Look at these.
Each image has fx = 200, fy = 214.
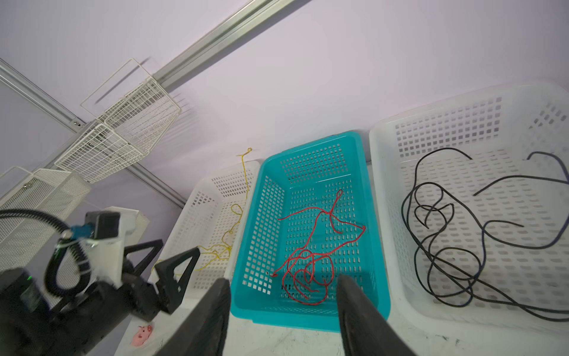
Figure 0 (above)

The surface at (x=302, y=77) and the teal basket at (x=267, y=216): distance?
30.1 cm

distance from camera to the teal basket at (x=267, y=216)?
48.9 cm

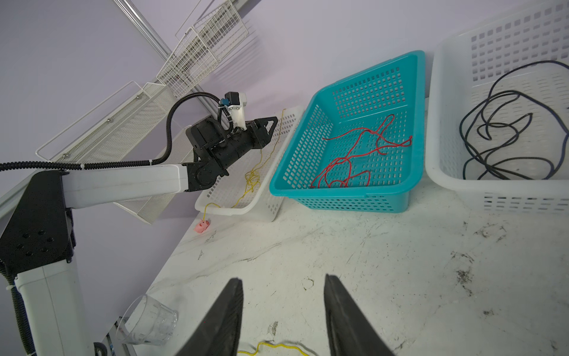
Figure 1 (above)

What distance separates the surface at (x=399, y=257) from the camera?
29.5 cm

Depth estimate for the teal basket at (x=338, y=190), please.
29.9 cm

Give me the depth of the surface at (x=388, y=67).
45.6 cm

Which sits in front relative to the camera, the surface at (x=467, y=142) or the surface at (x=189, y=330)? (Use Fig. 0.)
the surface at (x=189, y=330)

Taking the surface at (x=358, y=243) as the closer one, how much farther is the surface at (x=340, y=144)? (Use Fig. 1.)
18.8 cm

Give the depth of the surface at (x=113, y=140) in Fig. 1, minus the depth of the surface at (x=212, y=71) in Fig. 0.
18.0 cm

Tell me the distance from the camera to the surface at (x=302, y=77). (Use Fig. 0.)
40.5 cm

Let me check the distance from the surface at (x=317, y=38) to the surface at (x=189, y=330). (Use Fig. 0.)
40.4 cm

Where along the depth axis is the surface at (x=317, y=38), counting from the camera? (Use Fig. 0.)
35.2 cm

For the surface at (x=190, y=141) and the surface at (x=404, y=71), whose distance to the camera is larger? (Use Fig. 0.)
the surface at (x=190, y=141)

